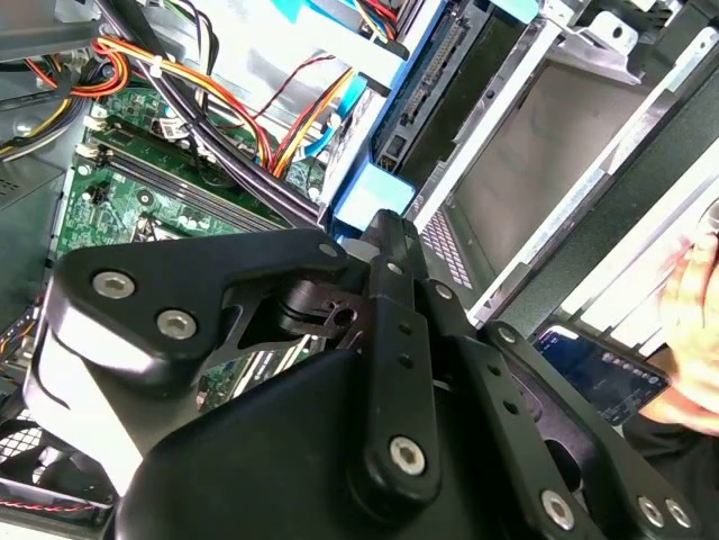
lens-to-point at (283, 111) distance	30.9 centimeters
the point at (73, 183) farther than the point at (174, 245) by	22.9 centimeters
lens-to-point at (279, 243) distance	10.6 centimeters
